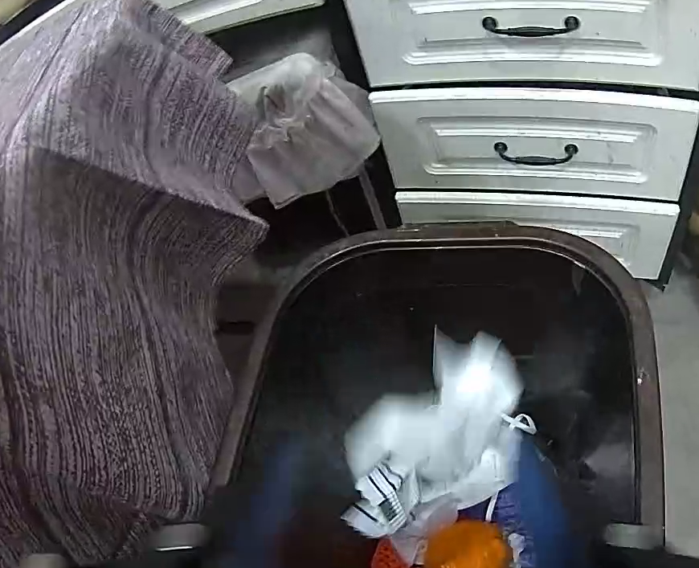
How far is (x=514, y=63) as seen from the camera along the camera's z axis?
53.0 centimetres

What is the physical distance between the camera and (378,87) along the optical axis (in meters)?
0.623

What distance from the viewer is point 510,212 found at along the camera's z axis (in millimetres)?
703

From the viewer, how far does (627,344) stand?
0.692 feet

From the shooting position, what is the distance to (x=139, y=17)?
26.4 centimetres

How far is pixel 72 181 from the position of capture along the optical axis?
6.83 inches

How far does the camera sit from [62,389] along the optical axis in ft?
0.526

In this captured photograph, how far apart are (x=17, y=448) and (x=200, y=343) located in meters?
0.138

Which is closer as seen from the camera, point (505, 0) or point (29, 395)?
point (29, 395)

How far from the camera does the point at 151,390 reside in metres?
0.210

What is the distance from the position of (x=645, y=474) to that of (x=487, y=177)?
1.842 ft

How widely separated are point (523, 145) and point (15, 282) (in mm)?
605

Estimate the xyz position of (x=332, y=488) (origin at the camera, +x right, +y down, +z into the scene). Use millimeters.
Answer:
(-15, 149, 339)

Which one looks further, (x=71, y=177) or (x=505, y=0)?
(x=505, y=0)

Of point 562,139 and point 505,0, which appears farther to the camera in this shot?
point 562,139

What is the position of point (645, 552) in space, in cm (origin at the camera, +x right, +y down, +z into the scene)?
(5.0, 4.6, 6.5)

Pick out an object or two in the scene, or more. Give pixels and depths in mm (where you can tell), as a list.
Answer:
- crumpled paper [437,419]
- bin [642,363]: 196 mm

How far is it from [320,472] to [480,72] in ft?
1.607
